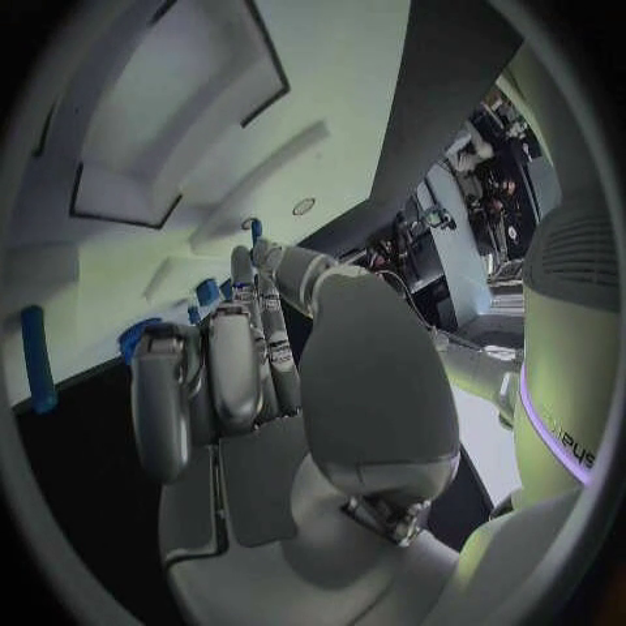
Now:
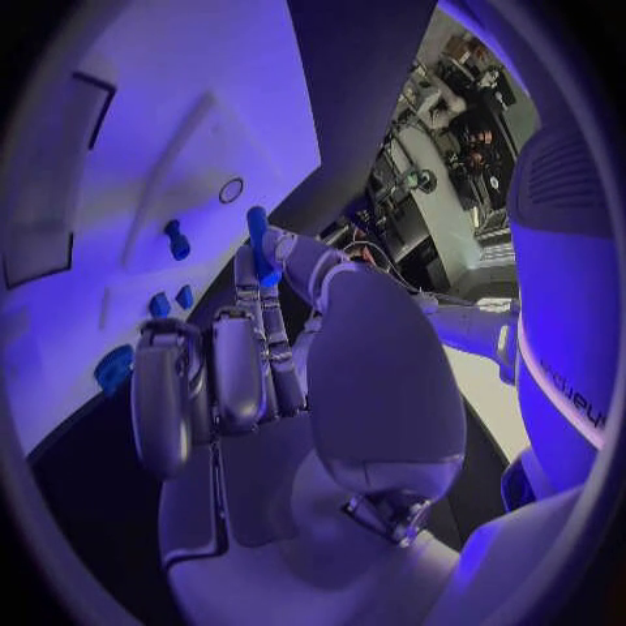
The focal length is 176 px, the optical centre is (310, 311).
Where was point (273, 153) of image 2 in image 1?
[342, 183]
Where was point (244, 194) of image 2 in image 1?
[313, 211]
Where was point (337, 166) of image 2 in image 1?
[379, 200]
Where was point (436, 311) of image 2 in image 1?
[446, 349]
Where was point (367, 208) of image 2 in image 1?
[391, 239]
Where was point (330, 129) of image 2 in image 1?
[385, 171]
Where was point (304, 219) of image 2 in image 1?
[338, 240]
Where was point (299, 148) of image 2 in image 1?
[360, 182]
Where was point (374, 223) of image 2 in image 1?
[397, 255]
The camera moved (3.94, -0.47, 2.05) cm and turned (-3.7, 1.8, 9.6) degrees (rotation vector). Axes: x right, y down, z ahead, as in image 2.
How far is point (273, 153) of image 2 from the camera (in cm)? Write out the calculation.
Same point in image 1: (342, 183)
Lens distortion: too large to triangulate
Estimated depth ≈ 12.4 cm
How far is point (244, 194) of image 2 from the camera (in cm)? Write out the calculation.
Same point in image 1: (313, 211)
Lens distortion: too large to triangulate
Estimated depth ≈ 14.0 cm
